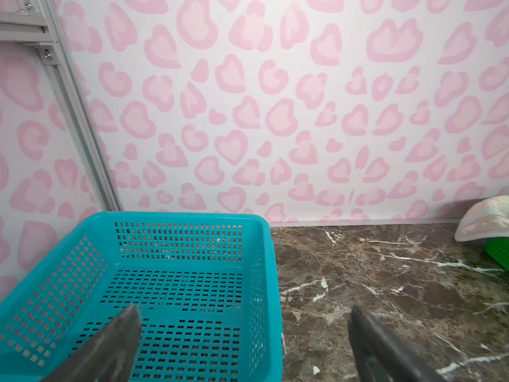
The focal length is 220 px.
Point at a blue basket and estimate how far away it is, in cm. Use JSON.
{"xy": [175, 218], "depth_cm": 41.3}
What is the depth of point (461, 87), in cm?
43.3
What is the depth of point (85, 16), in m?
0.363
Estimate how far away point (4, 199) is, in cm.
30.6
